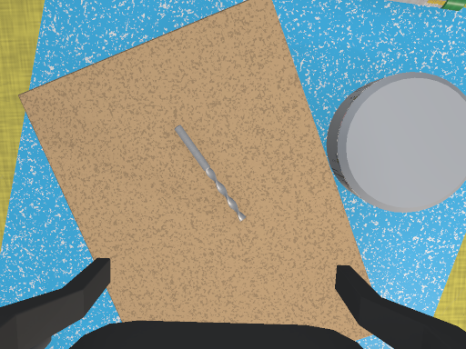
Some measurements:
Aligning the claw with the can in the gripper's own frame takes 0.104 m to the right and 0.059 m up.
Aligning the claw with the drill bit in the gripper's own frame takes 0.009 m to the left and 0.046 m up.
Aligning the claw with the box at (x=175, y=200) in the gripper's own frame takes 0.027 m to the left and 0.028 m up.
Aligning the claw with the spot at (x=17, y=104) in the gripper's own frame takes 0.146 m to the left and 0.084 m up.
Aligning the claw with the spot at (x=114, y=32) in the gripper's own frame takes 0.075 m to the left and 0.132 m up.
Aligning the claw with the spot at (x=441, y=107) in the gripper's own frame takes 0.127 m to the right and 0.079 m up.
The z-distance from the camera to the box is 0.188 m.
